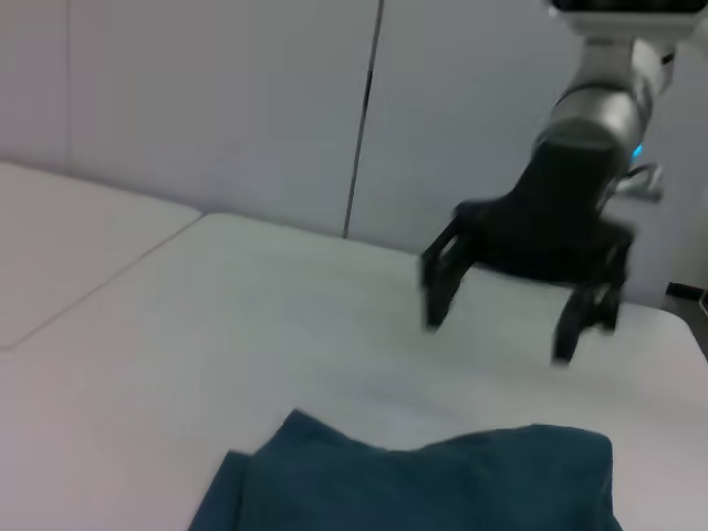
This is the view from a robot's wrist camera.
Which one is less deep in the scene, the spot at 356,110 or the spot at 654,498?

the spot at 654,498

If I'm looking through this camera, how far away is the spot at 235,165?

~855mm

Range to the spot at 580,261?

~411mm

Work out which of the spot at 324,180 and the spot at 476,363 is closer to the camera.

the spot at 476,363

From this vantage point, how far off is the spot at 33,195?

~830mm

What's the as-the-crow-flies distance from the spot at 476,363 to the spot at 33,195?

~572mm

